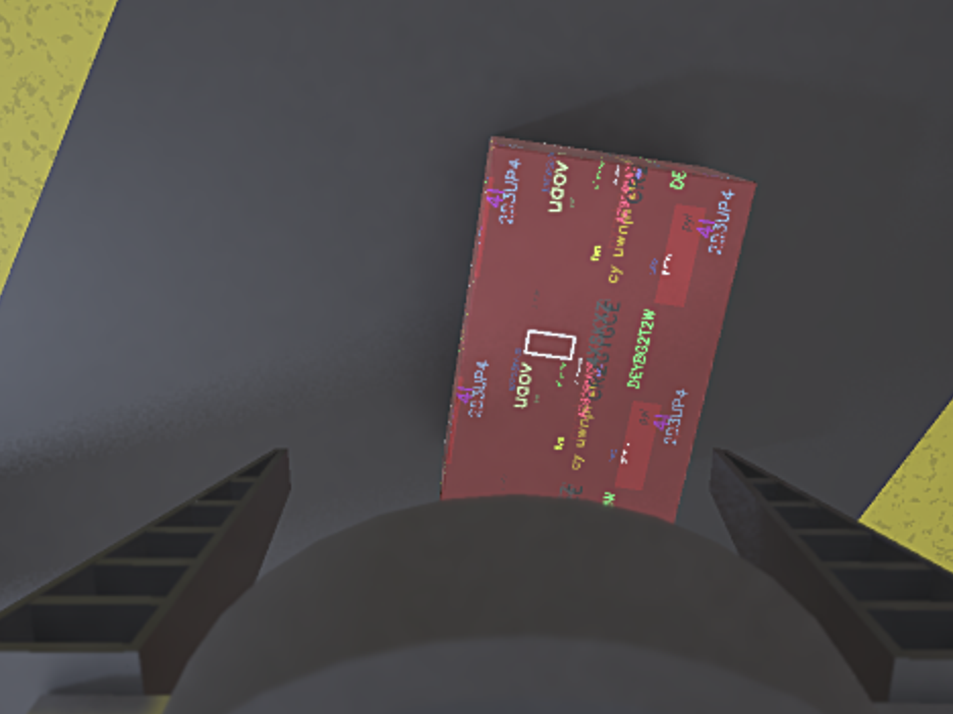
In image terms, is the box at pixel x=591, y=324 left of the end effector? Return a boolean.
False
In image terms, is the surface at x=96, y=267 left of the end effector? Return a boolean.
True
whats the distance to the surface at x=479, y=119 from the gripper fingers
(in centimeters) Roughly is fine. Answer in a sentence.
The surface at x=479, y=119 lies roughly 16 centimeters from the fingertips.
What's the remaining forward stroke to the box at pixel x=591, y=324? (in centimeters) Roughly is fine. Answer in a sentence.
Along where the gripper points, the separation between its tips and the box at pixel x=591, y=324 is 9 centimeters.
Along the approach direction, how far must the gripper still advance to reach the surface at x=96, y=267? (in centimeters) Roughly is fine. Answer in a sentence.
To be level with the surface at x=96, y=267, the gripper must still advance 14 centimeters.
